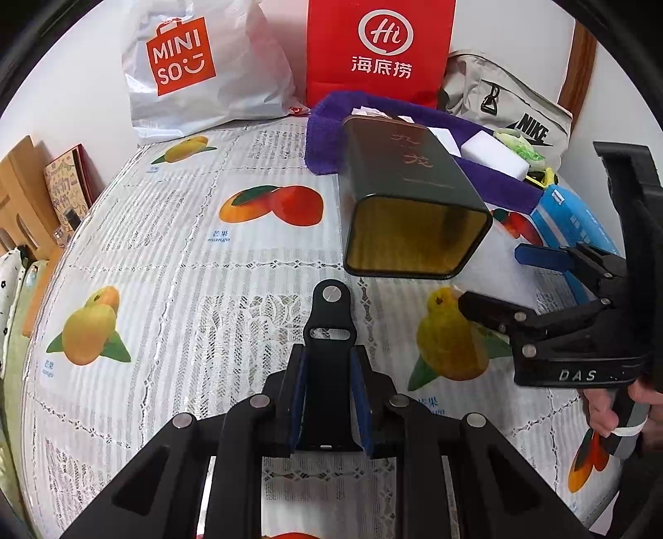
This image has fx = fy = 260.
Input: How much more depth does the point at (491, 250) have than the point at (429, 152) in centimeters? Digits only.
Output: 4.3
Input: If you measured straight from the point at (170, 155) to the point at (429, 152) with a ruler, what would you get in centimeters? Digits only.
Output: 29.3
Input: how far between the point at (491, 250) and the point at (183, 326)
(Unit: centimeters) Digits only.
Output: 23.6
